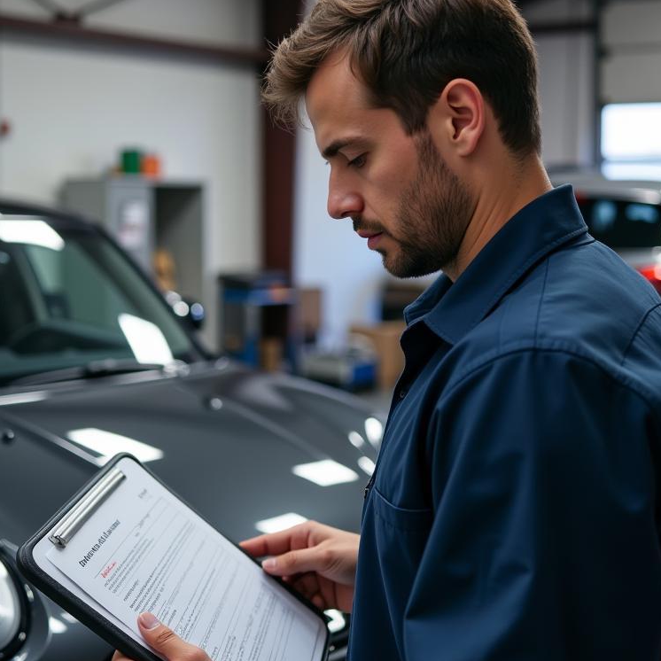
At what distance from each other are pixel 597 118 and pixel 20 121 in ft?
22.4

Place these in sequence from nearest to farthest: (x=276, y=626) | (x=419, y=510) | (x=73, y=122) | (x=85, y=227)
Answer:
(x=419, y=510) < (x=276, y=626) < (x=85, y=227) < (x=73, y=122)

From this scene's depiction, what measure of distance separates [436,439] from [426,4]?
414mm

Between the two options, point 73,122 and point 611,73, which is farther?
point 611,73

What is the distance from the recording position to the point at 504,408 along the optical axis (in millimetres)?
791

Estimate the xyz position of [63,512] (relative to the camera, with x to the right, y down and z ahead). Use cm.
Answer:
(-31, 21, 114)

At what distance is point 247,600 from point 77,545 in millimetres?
284

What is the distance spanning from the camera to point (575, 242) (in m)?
0.96

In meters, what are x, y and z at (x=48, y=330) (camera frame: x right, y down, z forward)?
(-0.79, 0.00, 2.72)

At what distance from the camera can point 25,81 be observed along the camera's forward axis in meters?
6.80

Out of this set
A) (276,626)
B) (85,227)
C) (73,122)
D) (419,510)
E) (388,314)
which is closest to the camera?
(419,510)

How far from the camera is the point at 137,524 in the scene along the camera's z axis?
1.27 m

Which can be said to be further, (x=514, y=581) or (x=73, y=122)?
(x=73, y=122)

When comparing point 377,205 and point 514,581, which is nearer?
point 514,581

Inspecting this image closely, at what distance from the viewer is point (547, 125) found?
11644mm

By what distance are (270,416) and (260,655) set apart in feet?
4.06

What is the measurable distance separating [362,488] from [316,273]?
7457 mm

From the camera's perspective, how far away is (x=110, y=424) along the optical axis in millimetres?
2147

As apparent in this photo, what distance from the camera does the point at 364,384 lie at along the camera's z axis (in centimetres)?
791

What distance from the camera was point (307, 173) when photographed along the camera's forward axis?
947cm

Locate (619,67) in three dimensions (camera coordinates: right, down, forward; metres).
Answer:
(3.19, -2.90, 10.94)

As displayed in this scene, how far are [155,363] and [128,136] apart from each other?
17.5 ft

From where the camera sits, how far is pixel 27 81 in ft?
22.3
